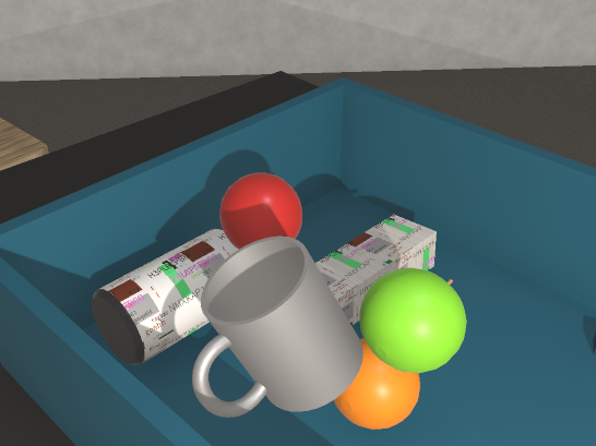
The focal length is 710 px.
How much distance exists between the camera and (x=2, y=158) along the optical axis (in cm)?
121.4

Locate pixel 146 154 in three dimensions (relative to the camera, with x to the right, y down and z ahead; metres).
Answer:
(-0.180, -0.081, 0.841)

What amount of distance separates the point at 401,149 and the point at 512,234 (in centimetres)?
13.3

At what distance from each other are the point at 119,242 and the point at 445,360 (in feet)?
0.927

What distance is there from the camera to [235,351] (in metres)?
0.436

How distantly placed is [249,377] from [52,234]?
183 mm

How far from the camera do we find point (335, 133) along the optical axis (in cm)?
72.8

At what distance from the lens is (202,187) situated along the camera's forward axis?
0.619 metres

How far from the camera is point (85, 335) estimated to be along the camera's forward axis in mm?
406

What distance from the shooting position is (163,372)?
1.775ft

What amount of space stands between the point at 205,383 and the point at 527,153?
33.3 centimetres

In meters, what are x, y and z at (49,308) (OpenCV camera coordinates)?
(-0.152, 0.052, 0.426)

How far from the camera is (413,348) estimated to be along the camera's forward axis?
423 mm

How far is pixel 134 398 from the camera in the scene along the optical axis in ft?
1.202

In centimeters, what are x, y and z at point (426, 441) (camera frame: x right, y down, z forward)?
(8.9, 15.2, 48.8)

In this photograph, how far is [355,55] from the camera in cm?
268.5
